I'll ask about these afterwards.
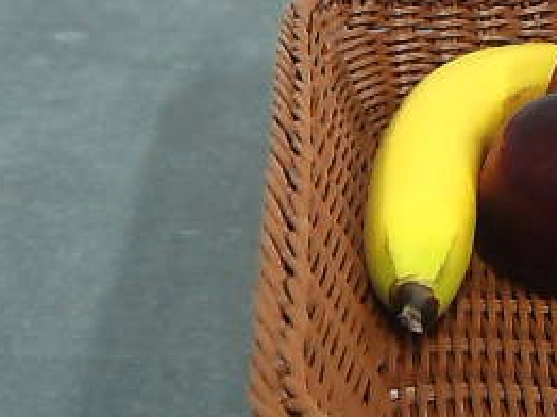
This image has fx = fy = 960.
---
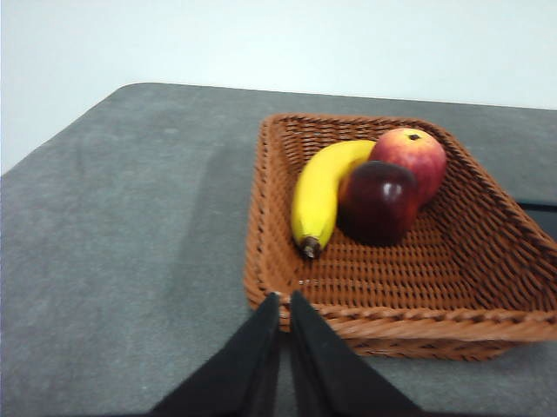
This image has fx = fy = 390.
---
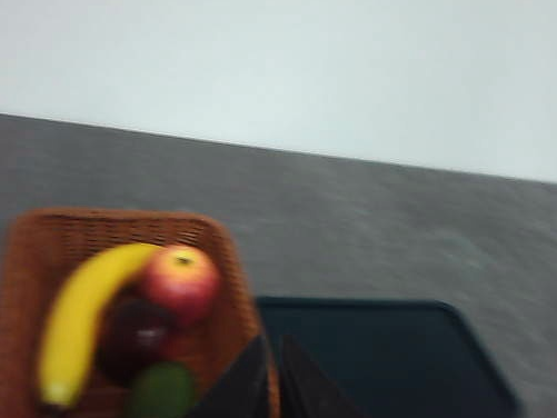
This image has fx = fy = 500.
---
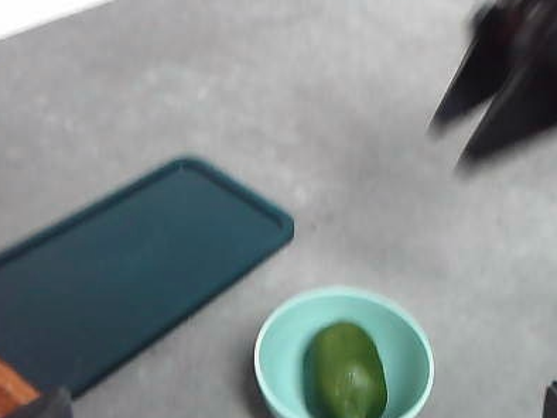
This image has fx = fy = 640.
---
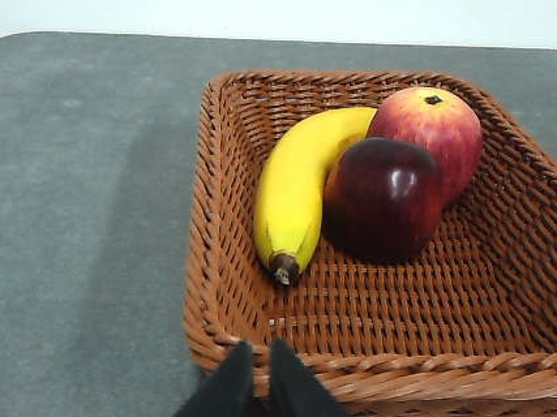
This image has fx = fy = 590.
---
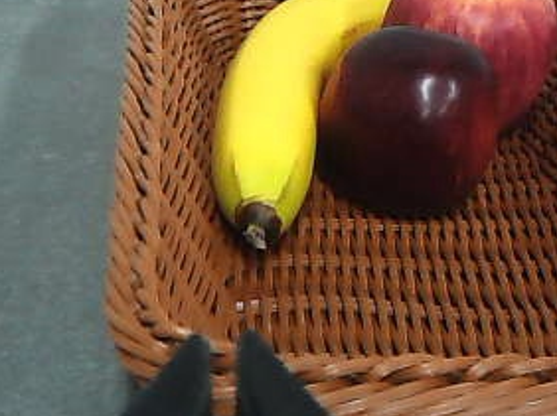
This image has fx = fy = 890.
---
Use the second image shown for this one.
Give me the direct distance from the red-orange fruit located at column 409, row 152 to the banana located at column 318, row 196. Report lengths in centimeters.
9.2
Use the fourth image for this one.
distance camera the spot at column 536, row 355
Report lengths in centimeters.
49.8
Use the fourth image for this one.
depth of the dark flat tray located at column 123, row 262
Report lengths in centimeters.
56.5
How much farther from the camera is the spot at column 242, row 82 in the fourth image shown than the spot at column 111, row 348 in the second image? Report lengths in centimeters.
56.5
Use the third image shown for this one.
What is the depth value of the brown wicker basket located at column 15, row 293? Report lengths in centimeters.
38.1
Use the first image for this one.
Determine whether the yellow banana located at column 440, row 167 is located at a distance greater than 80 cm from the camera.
no
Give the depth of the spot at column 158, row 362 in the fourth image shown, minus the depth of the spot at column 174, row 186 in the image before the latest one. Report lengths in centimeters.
6.9
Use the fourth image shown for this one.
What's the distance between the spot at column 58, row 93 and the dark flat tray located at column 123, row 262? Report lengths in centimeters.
30.5
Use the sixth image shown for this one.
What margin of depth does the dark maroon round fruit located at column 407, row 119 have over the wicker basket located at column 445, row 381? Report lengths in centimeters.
9.6
